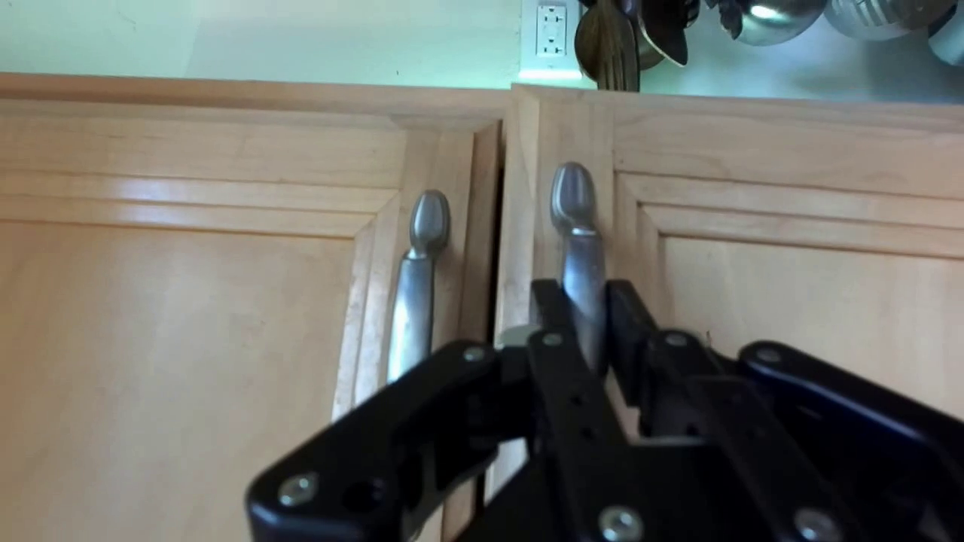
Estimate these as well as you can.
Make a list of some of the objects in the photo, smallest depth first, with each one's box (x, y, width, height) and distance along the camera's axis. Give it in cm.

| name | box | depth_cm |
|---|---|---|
| wooden cabinet door | [496, 87, 468, 331] | 20.8 |
| wooden cabinet door | [0, 100, 499, 442] | 22.6 |
| white electrical outlet | [520, 0, 62, 79] | 63.0 |

